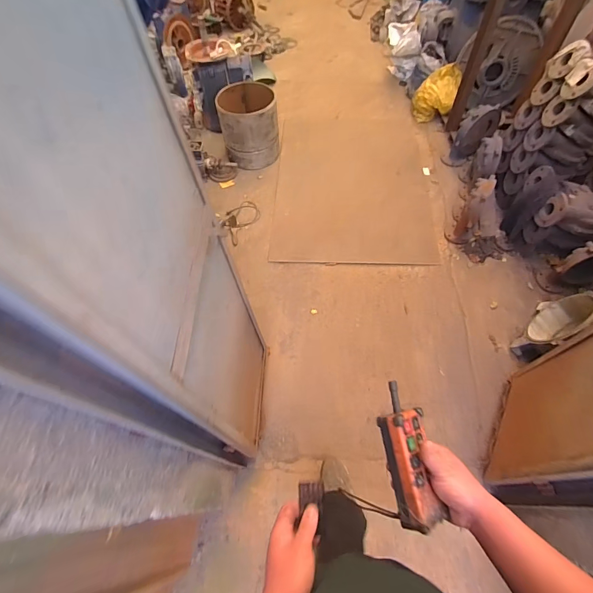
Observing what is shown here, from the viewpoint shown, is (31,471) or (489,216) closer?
(31,471)

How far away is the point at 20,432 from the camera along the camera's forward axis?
41.0 centimetres

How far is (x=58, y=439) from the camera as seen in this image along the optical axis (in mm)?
468

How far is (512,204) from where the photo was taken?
6.472ft

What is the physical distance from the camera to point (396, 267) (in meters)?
2.002

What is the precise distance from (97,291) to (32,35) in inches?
11.15

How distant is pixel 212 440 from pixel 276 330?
0.783 m

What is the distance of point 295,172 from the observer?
2.409 m

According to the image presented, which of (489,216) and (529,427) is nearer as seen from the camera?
(529,427)

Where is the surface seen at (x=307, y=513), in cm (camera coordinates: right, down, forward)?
(1.7, 32.7, 51.3)

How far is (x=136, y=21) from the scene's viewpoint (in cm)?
55.2

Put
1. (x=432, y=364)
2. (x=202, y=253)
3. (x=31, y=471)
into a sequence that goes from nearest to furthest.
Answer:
1. (x=31, y=471)
2. (x=202, y=253)
3. (x=432, y=364)

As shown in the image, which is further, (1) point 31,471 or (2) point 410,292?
(2) point 410,292

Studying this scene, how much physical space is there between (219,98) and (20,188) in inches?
92.19

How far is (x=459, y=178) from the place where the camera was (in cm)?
231.1

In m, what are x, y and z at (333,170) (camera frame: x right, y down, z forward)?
(0.261, -0.881, 2.382)

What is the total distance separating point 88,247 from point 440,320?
173.3cm

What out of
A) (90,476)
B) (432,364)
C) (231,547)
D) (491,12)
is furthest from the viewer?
(491,12)

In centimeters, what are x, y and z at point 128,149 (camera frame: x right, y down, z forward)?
(-26.0, -22.7, 52.7)

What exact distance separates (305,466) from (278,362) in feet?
1.619

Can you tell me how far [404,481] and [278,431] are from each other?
114.0 centimetres

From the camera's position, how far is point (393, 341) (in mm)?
1760

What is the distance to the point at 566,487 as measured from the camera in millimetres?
1034
